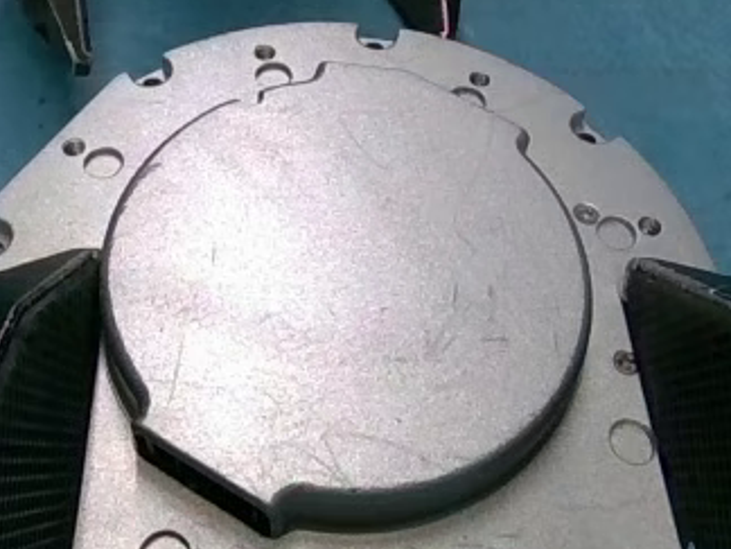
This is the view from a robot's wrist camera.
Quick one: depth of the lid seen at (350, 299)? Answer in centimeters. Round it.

It's roughly 10 cm from the lens.

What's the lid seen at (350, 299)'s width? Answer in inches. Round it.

About 2 in.

